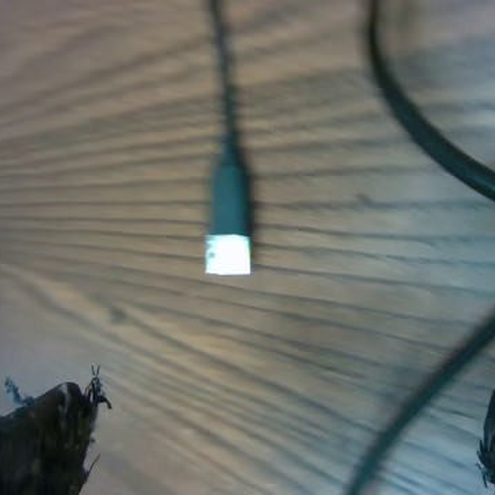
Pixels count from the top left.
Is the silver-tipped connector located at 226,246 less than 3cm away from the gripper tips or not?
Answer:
No
